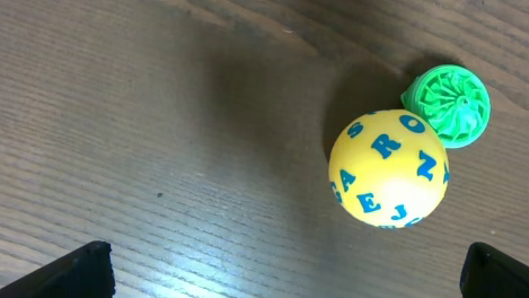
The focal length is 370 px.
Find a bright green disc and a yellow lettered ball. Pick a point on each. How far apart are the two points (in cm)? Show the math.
Bright green disc: at (446, 96), depth ≈ 22.0 cm
Yellow lettered ball: at (388, 156), depth ≈ 18.1 cm
Offset across the image ≈ 5.7 cm
Depth offset = 22.0 - 18.1 = 3.9 cm
Distance = √(offset across the image² + depth offset²) = √(5.7² + 3.9²) = 6.9 cm
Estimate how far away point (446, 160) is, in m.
0.19
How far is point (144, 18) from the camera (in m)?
0.24
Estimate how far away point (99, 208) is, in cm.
22.7
